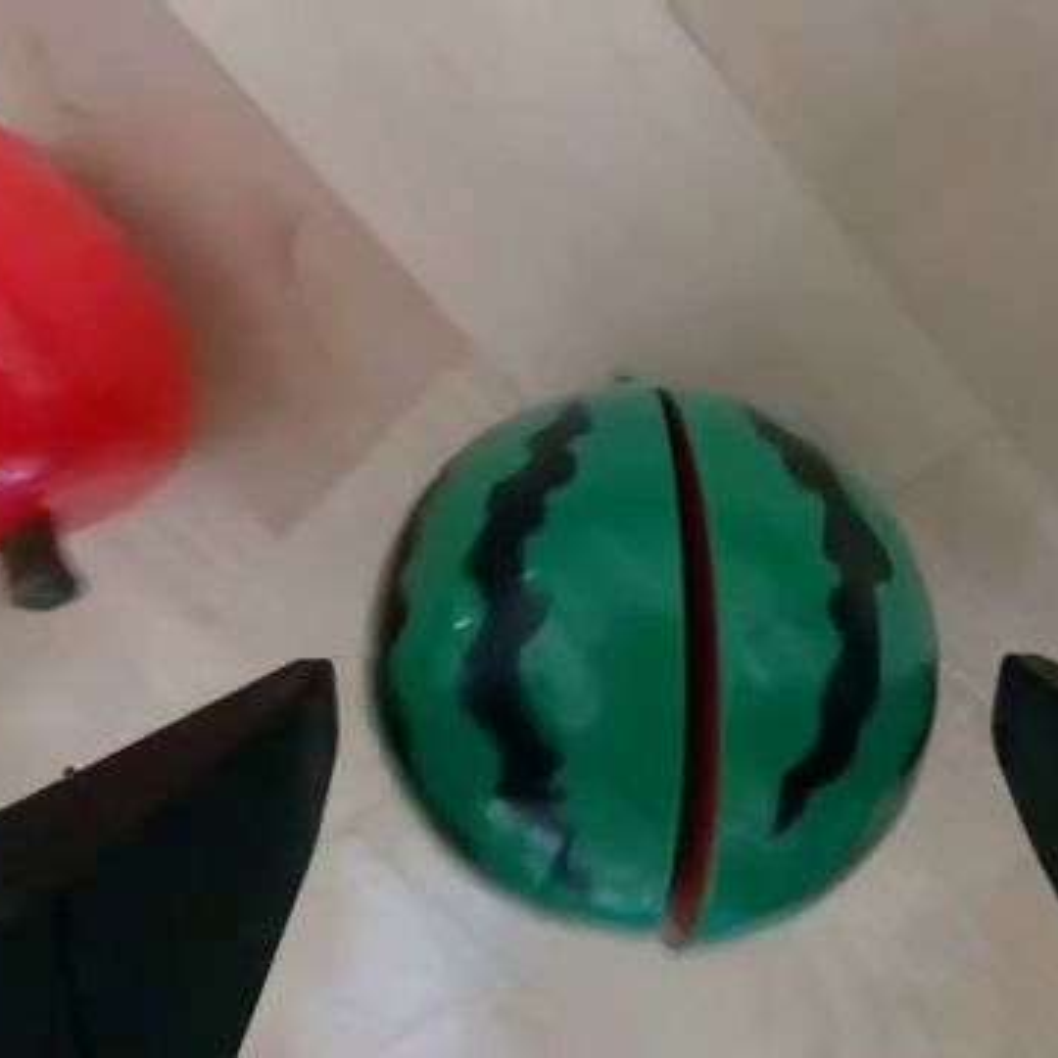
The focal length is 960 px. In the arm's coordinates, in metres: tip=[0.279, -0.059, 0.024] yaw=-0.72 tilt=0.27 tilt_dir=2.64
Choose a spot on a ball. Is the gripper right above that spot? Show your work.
Ball: pixel (650, 662)
Going straight down, the gripper lands at: (663, 694)
Gap right in the image ≈ 0.003 m
Gap up in the image ≈ 0.018 m
Image right, in the arm's axes = (cos(yaw), sin(yaw)) = (cos(-0.72), sin(-0.72)) = (0.752, -0.659)
Image up, in the arm's axes = (-sin(yaw), cos(yaw)) = (0.659, 0.752)
Move = gap right × image right + gap up × image up = 0.003 × (0.752, -0.659) + 0.018 × (0.659, 0.752) = (0.014, 0.012) m
Target = tip + move = (0.279, -0.059) + (0.014, 0.012) = (0.293, -0.047) m
Distance to move = √(0.014² + 0.012²) = 0.018 m
Lined up (within 0.02 m)? 0.018 < 0.02, so yes
